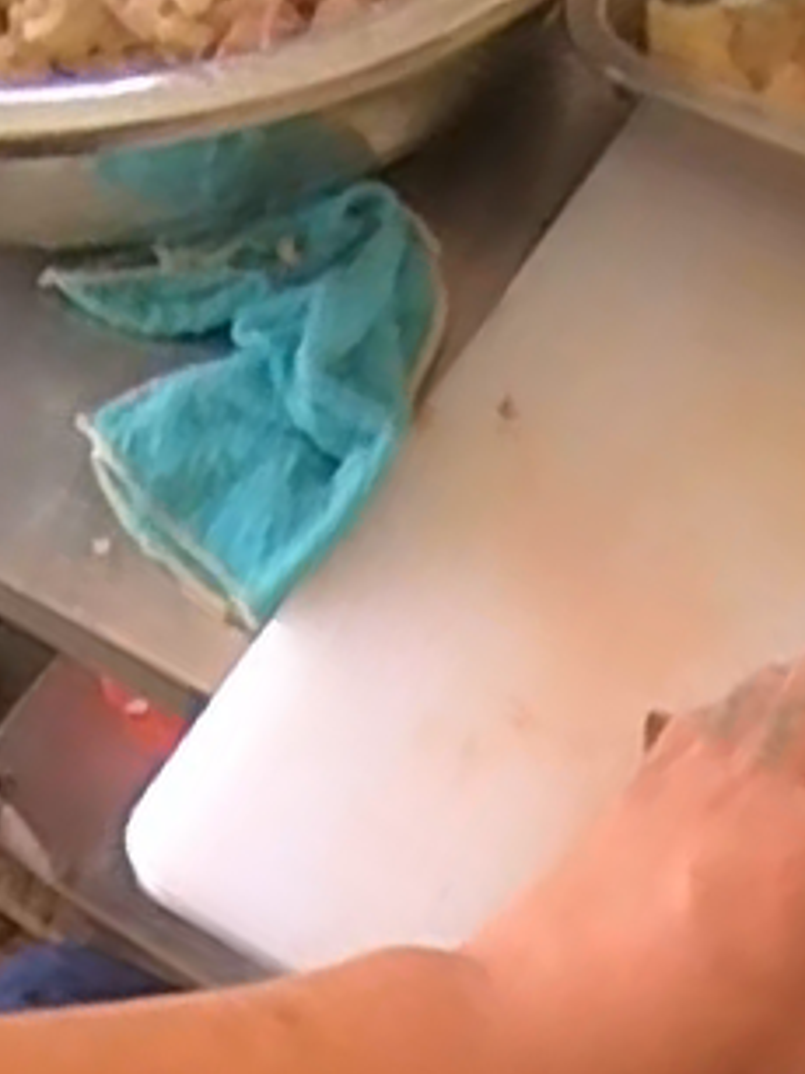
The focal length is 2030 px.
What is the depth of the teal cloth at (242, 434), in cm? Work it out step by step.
Endpoints: (156, 244), (262, 626)
Real size: about 12.2 cm
Apparent size = sqrt((262 - 156)^2 + (626 - 244)^2) = 396 px
Distance = focal length * real size / apparent size = 2030 * 12.2 / 396 = 62.5 cm
